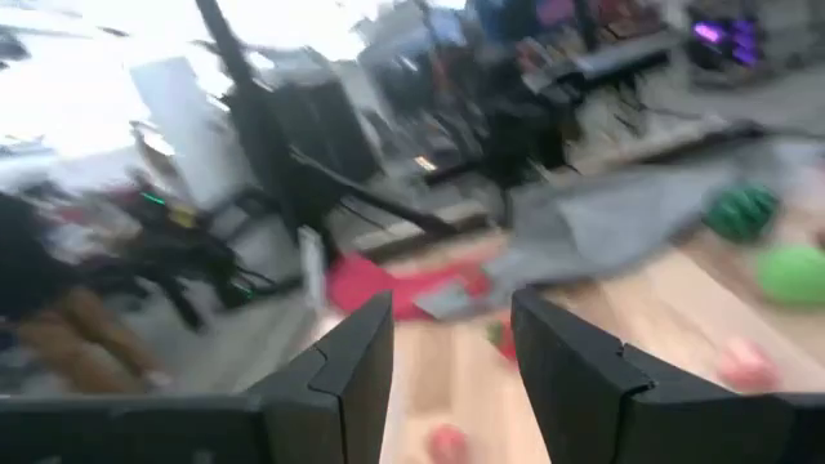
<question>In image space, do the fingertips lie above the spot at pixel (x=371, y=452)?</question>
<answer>yes</answer>
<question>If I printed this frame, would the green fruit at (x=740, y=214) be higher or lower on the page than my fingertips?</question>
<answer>higher</answer>
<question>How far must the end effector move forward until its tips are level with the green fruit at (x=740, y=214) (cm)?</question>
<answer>28.9</answer>
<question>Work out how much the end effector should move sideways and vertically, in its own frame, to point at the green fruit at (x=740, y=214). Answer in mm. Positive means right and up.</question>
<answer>[+306, -67]</answer>
